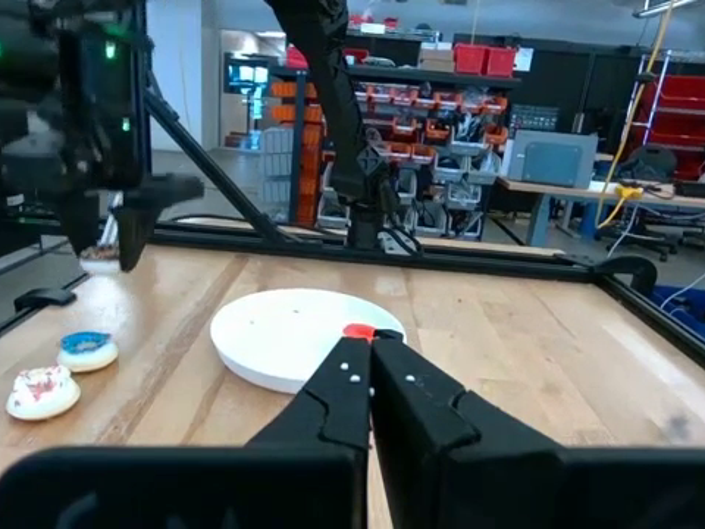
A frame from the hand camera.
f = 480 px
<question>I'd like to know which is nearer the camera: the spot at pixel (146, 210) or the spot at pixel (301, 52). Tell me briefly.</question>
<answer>It looks like the spot at pixel (146, 210) is nearer.</answer>
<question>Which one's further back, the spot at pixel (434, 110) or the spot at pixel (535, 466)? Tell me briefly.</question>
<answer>the spot at pixel (434, 110)</answer>
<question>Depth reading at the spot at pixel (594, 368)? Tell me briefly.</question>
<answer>I'd say 50.4 cm.</answer>
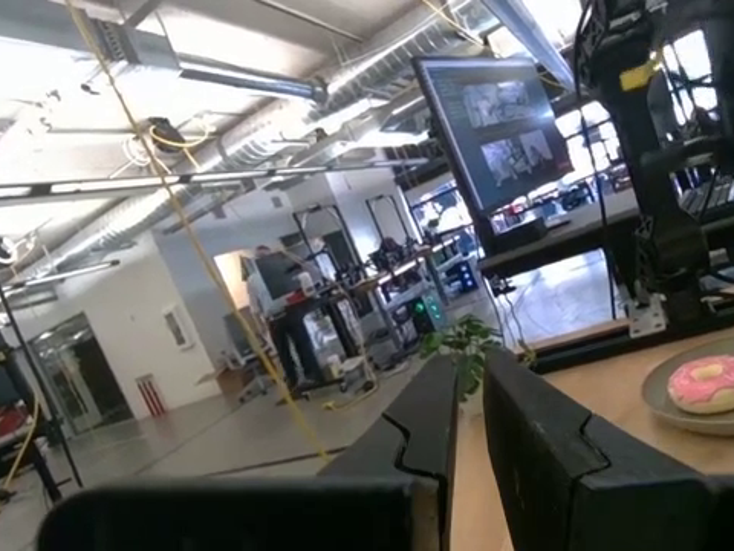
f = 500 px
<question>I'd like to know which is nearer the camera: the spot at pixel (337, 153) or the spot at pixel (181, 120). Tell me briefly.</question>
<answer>It looks like the spot at pixel (181, 120) is nearer.</answer>
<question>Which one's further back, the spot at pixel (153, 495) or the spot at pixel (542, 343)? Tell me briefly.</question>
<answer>the spot at pixel (542, 343)</answer>
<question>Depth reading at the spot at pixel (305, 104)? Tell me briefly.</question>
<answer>I'd say 476.6 cm.</answer>
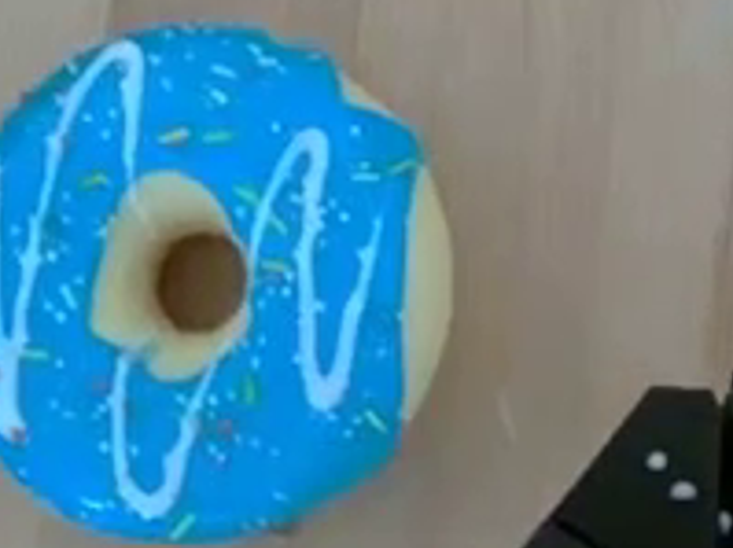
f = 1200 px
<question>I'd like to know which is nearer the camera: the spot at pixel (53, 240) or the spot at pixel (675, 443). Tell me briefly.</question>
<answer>It looks like the spot at pixel (675, 443) is nearer.</answer>
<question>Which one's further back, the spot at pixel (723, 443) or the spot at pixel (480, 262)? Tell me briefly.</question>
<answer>the spot at pixel (480, 262)</answer>
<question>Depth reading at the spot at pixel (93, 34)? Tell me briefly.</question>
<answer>I'd say 23.1 cm.</answer>
